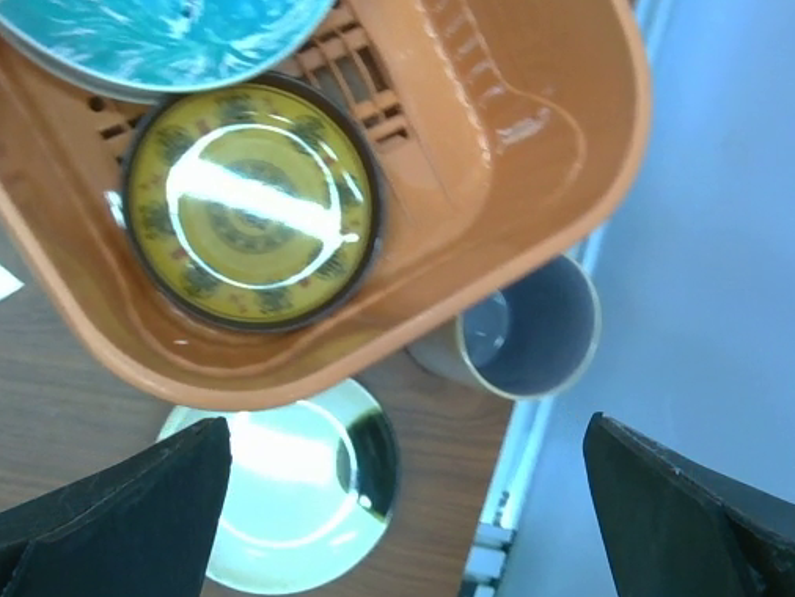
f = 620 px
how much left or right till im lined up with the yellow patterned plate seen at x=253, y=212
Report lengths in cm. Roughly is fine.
9 cm to the left.

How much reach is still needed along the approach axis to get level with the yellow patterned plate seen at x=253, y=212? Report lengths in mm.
The yellow patterned plate seen at x=253, y=212: 218 mm.

